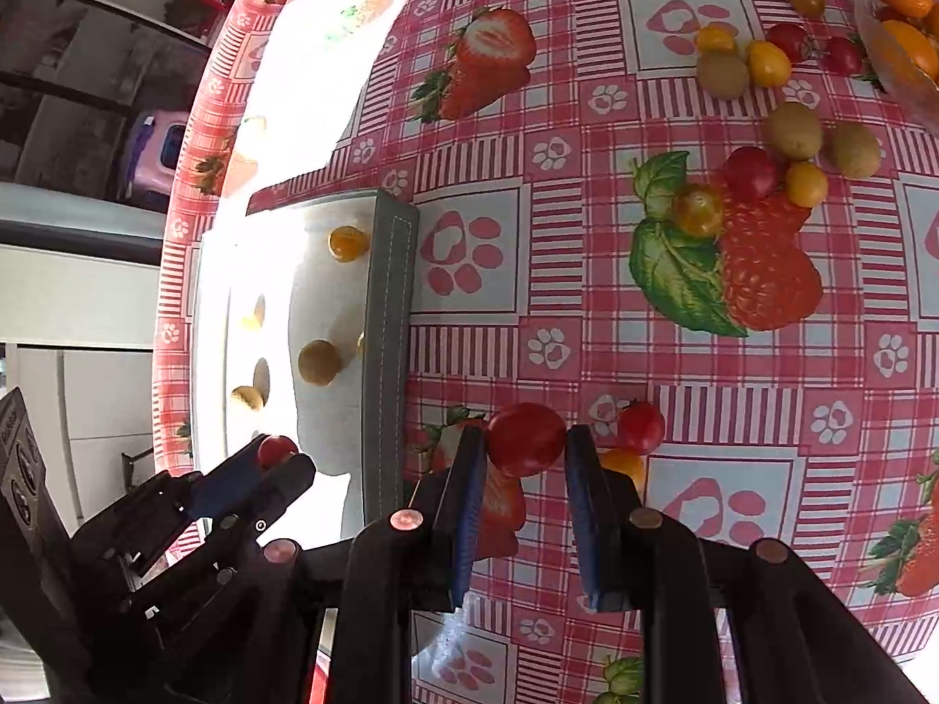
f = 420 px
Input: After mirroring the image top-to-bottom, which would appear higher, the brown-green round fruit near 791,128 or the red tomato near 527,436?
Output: the red tomato
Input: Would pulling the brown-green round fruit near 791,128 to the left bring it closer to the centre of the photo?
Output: yes
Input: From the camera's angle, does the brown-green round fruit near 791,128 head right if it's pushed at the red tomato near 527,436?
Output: no
